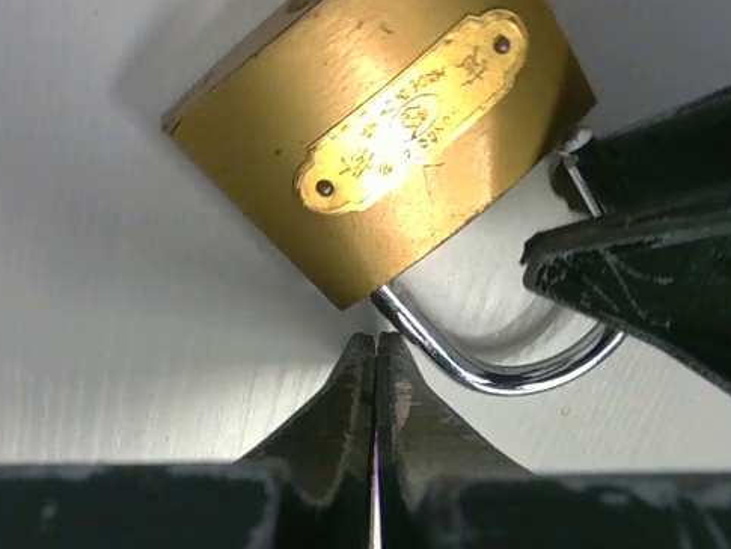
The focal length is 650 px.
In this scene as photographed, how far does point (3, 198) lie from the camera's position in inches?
4.53

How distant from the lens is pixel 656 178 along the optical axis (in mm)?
129

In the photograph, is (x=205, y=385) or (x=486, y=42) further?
(x=205, y=385)

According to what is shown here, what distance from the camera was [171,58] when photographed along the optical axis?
113mm

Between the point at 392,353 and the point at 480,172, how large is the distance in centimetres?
3.9

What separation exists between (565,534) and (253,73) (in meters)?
0.089

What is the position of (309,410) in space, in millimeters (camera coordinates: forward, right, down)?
(99, -8, 21)

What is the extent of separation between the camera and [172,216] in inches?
4.93

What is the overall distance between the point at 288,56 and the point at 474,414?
107 mm

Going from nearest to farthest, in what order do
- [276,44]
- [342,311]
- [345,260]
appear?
[276,44] → [345,260] → [342,311]

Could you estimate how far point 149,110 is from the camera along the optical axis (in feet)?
0.380

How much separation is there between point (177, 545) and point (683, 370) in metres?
0.190

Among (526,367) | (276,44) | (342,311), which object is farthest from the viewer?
(526,367)

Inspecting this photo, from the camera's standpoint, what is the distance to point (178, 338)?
0.137m

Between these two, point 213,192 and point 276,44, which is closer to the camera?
point 276,44

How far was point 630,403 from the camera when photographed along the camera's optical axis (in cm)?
18.9

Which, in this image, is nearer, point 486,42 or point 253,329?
point 486,42

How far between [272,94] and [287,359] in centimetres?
6.3

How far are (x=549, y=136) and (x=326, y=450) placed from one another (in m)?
0.074

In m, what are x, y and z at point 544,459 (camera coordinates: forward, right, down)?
(0.188, 0.052, 0.054)

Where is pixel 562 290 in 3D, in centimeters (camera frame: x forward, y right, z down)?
(12.5, 3.8, 0.3)

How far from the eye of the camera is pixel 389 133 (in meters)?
0.113

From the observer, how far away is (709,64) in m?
0.147
